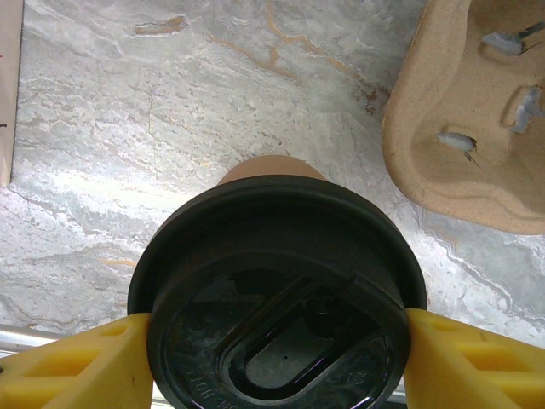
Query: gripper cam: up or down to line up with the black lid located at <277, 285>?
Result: up
